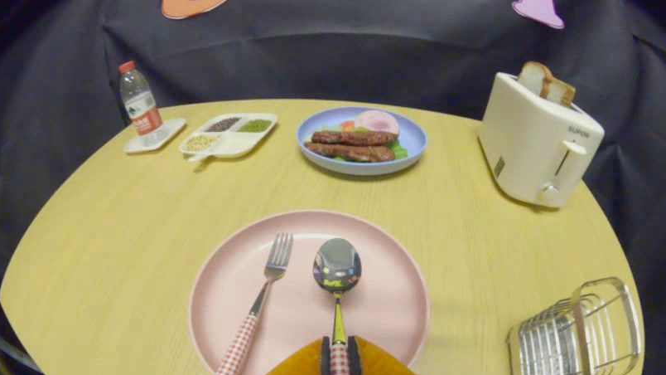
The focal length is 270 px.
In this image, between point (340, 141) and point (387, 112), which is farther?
point (387, 112)

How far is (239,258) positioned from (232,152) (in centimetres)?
22.2

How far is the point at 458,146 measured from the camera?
1.450ft

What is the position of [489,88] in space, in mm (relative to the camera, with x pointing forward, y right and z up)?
(575, 404, 323)

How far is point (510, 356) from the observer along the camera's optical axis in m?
0.150

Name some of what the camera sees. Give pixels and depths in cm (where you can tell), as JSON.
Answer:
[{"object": "water bottle", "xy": [140, 103]}, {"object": "spoon", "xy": [337, 277], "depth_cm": 17.0}, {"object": "pink plate", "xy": [383, 318], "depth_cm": 19.6}, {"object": "wooden table", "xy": [101, 252]}, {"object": "toaster", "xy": [537, 144], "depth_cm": 25.8}]

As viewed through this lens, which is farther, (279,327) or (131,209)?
(131,209)

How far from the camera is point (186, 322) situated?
193mm

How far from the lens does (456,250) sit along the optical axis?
0.856 ft

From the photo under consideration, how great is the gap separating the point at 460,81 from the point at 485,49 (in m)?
0.136

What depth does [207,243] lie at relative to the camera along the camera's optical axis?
0.274 m

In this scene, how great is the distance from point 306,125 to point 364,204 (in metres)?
0.196

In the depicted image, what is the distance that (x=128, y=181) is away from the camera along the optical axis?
38.5 cm

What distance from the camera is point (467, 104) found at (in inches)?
24.52

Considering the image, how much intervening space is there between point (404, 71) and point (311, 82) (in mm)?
241

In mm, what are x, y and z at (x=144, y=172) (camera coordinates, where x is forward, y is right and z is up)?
(402, -348, 48)

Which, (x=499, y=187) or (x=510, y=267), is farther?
(x=499, y=187)

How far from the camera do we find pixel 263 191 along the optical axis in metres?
0.347
